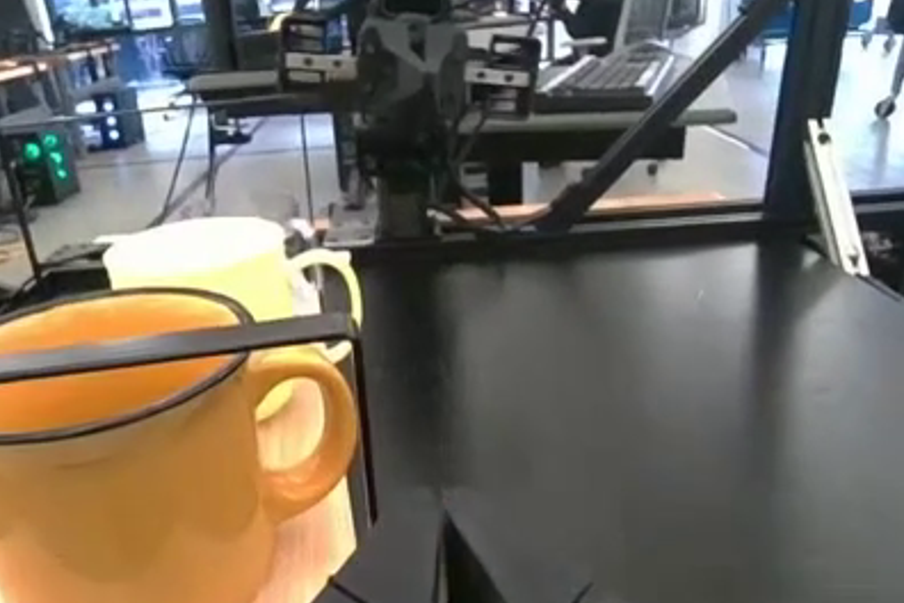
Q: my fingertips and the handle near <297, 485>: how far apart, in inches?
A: Distance is 7.1 in.
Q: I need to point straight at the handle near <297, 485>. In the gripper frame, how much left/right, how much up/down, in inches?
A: To line the gripper up with the handle near <297, 485> in its own frame, it should move 1.5 in to the left and 2.9 in down.
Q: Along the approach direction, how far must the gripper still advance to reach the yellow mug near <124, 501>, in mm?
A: The yellow mug near <124, 501> is 98 mm ahead.
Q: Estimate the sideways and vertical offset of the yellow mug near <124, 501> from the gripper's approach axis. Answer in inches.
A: It's 3.3 in to the left and 1.9 in down in the gripper's frame.
